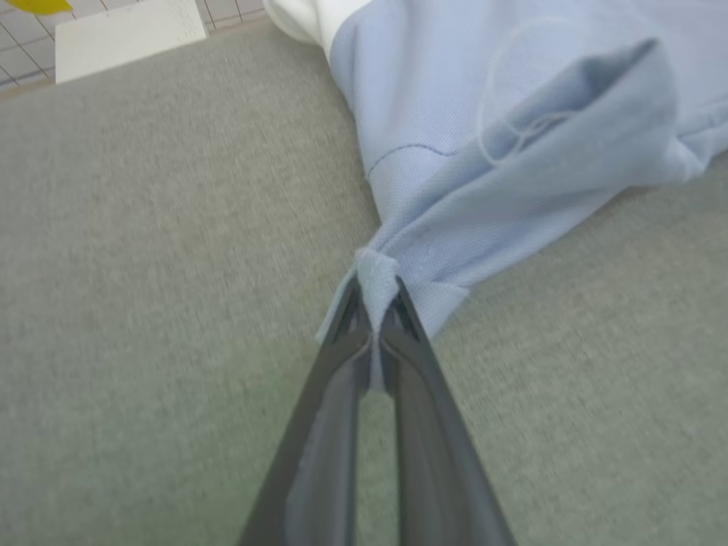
A straight line from the surface at (x=281, y=392) to the surface at (x=29, y=462) would be 86mm long.
A straight line from the surface at (x=406, y=318) to the surface at (x=83, y=284) would be 130mm long.
A straight line from the surface at (x=193, y=220) to the surface at (x=704, y=130) would be 220mm long.
Of the surface at (x=83, y=284) and the surface at (x=29, y=462), the camera is closer to the surface at (x=29, y=462).
